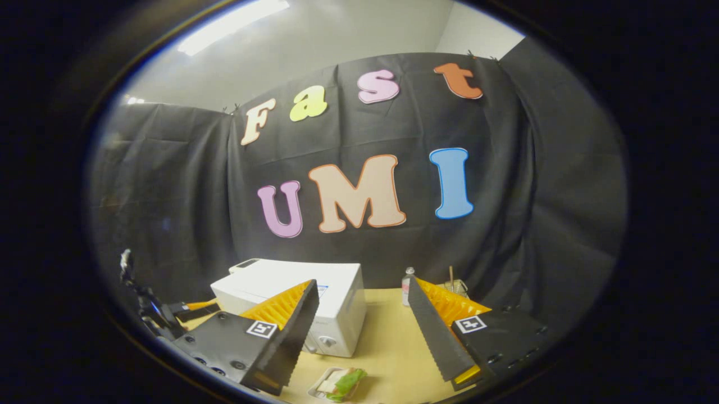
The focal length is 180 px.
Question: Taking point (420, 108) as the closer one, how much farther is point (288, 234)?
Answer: approximately 0.218 meters

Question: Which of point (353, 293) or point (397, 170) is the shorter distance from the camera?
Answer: point (353, 293)

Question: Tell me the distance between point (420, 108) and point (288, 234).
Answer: approximately 0.881 meters

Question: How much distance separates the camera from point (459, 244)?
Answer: approximately 0.626 meters

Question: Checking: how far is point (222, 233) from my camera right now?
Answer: approximately 0.871 meters

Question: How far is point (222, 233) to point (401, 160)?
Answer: approximately 1.126 meters

